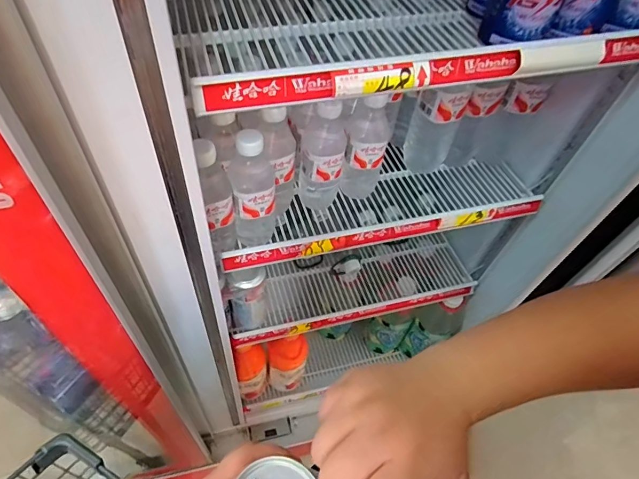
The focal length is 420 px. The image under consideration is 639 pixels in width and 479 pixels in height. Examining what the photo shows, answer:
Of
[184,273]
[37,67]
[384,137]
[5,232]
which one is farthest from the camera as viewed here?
[384,137]

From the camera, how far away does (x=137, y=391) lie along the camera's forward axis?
52.9cm

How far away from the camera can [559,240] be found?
88.5 cm

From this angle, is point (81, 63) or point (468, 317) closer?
point (81, 63)

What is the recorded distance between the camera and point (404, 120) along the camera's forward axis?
2.257 ft

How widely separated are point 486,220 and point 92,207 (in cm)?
54.8

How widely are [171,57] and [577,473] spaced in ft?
2.24

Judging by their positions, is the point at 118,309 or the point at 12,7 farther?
the point at 118,309

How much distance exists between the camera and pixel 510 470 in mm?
697

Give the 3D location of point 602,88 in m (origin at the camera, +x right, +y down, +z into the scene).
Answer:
(0.349, -0.187, 0.547)

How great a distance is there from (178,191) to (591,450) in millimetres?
606

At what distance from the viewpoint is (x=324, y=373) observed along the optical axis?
40.13 inches

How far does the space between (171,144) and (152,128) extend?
0.02m

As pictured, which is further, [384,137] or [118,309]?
[384,137]

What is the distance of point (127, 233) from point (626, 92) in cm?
62.5

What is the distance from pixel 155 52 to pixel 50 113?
0.08 metres

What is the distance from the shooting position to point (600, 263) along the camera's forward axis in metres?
1.10

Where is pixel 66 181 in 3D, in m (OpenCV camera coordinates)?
(-0.190, -0.044, 0.298)

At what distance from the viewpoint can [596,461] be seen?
1.818ft

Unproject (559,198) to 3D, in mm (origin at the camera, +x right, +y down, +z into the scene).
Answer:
(453, -79, 832)

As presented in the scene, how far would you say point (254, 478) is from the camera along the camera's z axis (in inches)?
10.02

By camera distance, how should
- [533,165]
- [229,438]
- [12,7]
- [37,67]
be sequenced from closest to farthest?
1. [12,7]
2. [37,67]
3. [533,165]
4. [229,438]

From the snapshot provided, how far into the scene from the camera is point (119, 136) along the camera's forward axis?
0.30m
